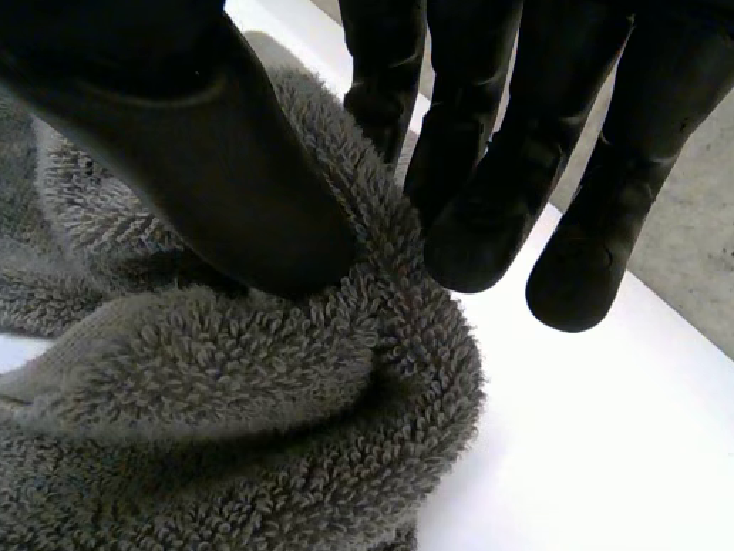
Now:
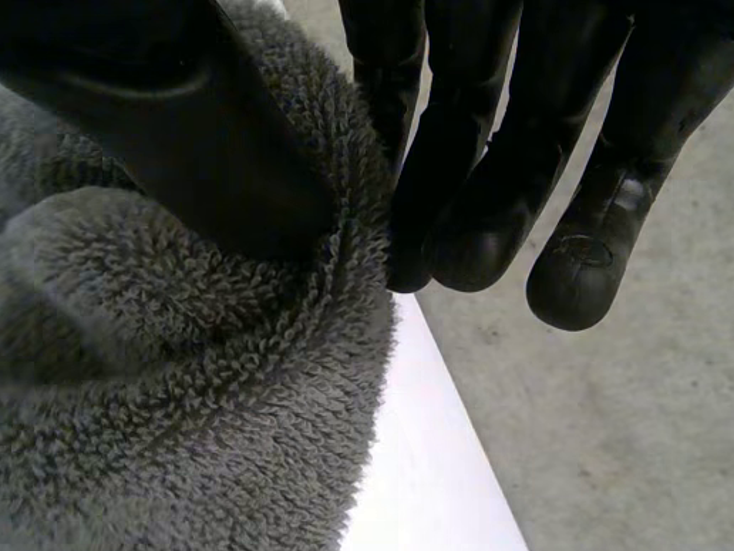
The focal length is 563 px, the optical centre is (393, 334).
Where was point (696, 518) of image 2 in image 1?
out of view
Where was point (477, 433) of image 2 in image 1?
out of view
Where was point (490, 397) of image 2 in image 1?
out of view
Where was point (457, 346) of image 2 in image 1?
[689, 290]
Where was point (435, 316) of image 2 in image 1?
[646, 266]
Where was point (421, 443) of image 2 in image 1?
[713, 414]
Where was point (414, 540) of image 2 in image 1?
out of view
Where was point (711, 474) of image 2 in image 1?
out of view
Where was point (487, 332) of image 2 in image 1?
[724, 257]
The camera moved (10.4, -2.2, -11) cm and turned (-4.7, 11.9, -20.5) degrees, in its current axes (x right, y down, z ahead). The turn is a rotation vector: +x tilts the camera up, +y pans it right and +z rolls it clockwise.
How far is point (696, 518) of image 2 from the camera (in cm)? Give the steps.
In image 1: out of view, so can't triangulate
Depth by eye ≈ 61.4 cm
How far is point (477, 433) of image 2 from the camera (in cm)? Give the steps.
In image 1: out of view, so can't triangulate
Depth by eye ≈ 72.8 cm
